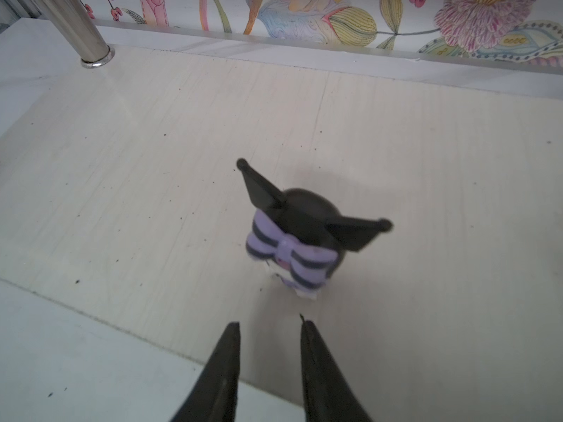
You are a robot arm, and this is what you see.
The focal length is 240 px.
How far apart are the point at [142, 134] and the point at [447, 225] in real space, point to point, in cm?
20.1cm

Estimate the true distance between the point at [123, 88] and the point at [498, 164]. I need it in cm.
27.2cm

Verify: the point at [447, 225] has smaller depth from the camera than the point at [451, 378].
No

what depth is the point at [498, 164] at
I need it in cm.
14.5cm

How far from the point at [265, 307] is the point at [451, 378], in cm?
8.1cm

